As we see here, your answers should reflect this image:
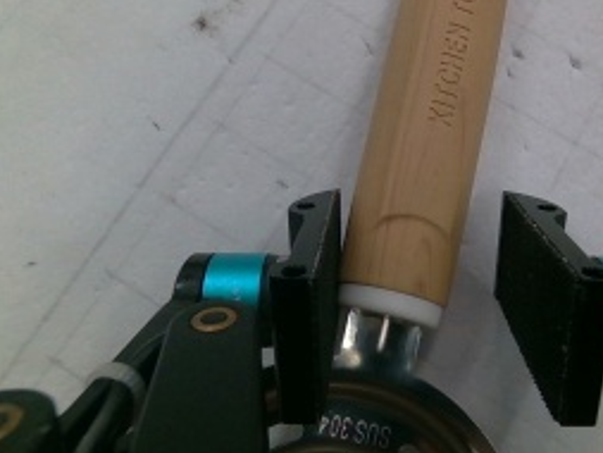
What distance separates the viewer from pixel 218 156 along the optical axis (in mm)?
117

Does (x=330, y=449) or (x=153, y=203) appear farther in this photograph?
(x=153, y=203)

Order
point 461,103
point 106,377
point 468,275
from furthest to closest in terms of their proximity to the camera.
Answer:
1. point 468,275
2. point 461,103
3. point 106,377

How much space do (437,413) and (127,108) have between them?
3.60 inches

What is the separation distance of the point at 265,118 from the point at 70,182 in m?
0.044

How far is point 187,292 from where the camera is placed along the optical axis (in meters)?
0.075

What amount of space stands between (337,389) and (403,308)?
0.016 m

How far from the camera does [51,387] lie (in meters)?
0.110

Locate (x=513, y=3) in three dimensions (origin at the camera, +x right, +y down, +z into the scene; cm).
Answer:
(5.1, -5.4, 11.8)

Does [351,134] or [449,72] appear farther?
[351,134]

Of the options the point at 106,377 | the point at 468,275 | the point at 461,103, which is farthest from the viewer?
the point at 468,275

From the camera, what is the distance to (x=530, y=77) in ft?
0.373

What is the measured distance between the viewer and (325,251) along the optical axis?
2.99 inches

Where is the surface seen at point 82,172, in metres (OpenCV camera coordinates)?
(-0.047, -0.012, 0.119)

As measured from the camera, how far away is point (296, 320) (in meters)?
0.068

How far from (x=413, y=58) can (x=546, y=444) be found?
79mm

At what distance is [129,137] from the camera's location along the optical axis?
0.391ft

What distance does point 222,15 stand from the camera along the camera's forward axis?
124mm

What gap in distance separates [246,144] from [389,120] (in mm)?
41

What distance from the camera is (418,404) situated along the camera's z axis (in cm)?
7.9

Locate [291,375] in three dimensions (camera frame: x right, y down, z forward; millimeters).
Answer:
(-1, 20, 70)

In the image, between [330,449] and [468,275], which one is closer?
[330,449]

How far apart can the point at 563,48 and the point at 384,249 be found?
7.5cm
